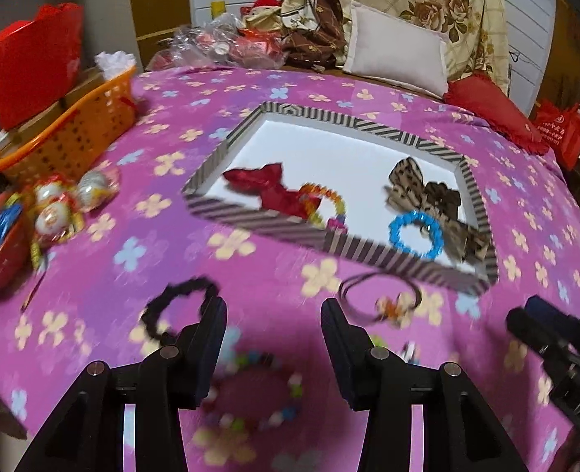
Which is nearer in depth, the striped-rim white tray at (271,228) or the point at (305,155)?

the striped-rim white tray at (271,228)

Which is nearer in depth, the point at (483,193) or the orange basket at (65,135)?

the orange basket at (65,135)

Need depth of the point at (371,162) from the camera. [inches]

about 13.2 in

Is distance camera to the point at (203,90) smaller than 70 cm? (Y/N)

Y

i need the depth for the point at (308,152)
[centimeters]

about 33.8 cm

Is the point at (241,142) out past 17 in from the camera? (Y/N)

N

